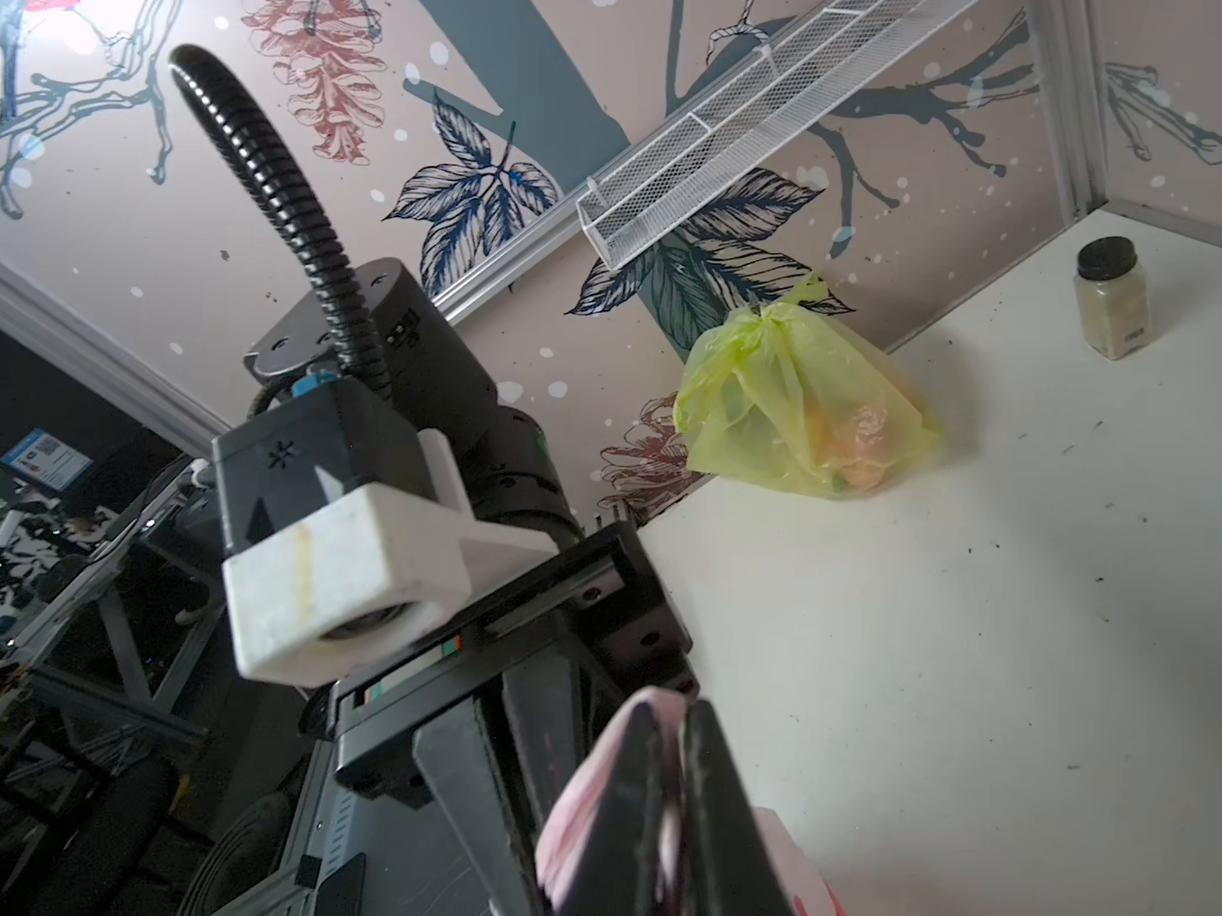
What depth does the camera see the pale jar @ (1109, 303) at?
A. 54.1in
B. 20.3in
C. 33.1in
B

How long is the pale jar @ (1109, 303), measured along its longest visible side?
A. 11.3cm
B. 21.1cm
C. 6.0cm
A

